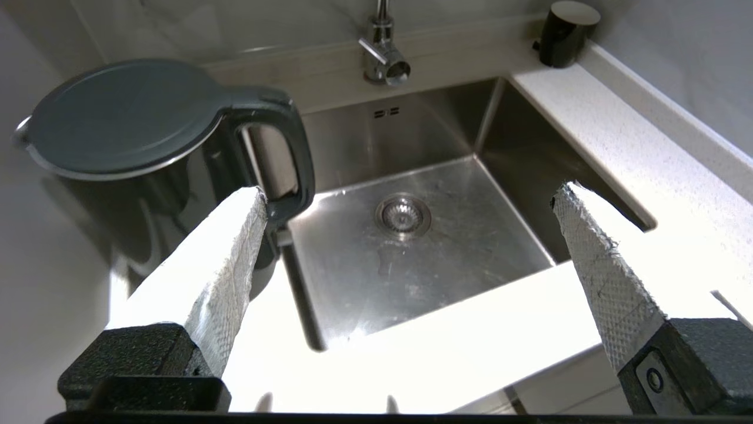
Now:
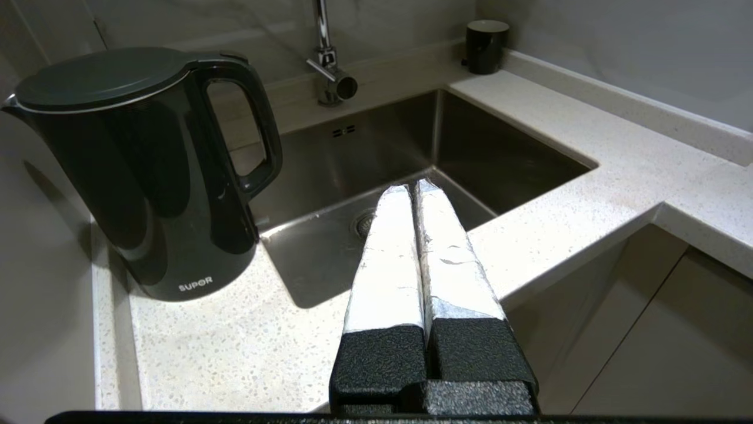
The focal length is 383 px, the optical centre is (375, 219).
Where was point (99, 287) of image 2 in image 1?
[116, 298]
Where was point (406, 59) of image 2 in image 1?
[471, 33]
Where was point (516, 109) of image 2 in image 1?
[582, 127]
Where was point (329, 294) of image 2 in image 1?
[343, 285]
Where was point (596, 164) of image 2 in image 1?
[654, 223]
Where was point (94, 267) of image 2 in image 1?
[113, 275]
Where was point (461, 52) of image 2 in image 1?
[536, 33]
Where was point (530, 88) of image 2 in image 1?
[605, 98]
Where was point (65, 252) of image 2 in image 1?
[84, 272]
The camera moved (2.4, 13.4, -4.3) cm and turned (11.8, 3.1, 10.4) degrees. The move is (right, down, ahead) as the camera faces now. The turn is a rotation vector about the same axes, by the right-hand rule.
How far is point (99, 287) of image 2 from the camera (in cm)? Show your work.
Match in image 1: (116, 298)
Lens distortion: small
With the camera's turn undone = (116, 298) rotated by (-11.8, -3.1, -10.4) degrees = (90, 445)
Shift in y = 445 − 287 = 158 px
Pixels from centre = 445 − 219 = 226 px
Depth = (focal length × move down − pixels from centre × move ahead) ÷ shift = (383 × 13.4 − 226 × (-4.3)) ÷ 158 = (5132.2 − (-971.8)) ÷ 158 = 6104 ÷ 158 = 38.6 cm
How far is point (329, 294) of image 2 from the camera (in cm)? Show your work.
Match in image 1: (343, 285)
Lens distortion: small
With the camera's turn undone = (343, 285) rotated by (-11.8, -3.1, -10.4) degrees = (340, 378)
Shift in y = 378 − 294 = 84 px
Pixels from centre = 378 − 219 = 159 px
Depth = (focal length × move down − pixels from centre × move ahead) ÷ shift = (383 × 13.4 − 159 × (-4.3)) ÷ 84 = (5132.2 − (-683.7)) ÷ 84 = 5815.9 ÷ 84 = 69.2 cm
